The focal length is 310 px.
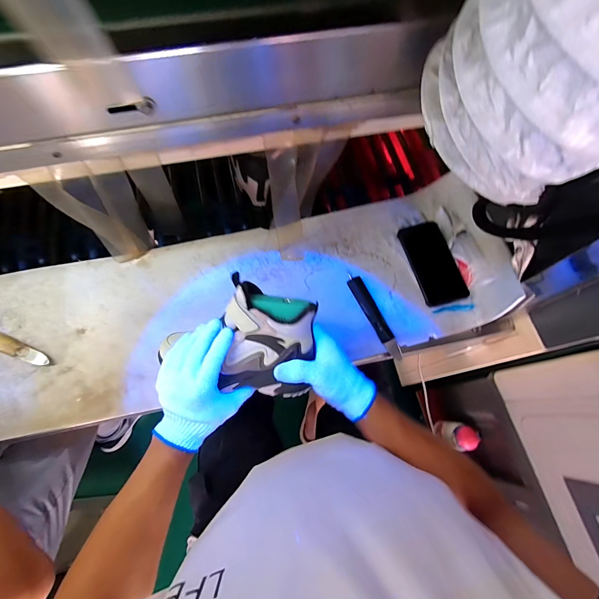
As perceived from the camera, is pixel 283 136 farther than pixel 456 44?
Yes

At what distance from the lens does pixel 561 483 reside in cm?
64.9

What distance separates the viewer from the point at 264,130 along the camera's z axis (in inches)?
16.94

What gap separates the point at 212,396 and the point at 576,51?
1.554 feet

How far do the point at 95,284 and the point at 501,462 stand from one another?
1.07 meters

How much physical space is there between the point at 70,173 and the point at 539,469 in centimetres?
103.8

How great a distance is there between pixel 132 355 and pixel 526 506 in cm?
95.6

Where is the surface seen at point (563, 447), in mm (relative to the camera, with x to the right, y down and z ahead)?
(519, 292, 631)

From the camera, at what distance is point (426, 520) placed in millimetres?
264

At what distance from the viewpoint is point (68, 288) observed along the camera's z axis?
1.848 ft

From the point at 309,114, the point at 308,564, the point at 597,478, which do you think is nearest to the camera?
the point at 308,564

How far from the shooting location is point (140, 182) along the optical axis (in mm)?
465

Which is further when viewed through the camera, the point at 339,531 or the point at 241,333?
the point at 241,333

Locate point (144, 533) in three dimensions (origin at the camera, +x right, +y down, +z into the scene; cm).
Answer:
(-18.6, 27.9, 36.0)

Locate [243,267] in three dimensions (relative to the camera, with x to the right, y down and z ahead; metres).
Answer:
(-0.108, -0.060, 0.591)

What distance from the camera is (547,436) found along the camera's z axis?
0.67m

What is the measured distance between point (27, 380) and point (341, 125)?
0.64 m

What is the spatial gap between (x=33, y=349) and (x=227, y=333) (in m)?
0.37

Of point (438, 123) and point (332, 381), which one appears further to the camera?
point (332, 381)

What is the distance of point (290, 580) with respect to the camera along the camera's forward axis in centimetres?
22.5

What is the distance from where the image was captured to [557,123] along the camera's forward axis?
26.1 centimetres

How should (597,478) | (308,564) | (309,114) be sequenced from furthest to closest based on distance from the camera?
(597,478), (309,114), (308,564)

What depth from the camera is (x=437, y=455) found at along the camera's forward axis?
1.430 ft
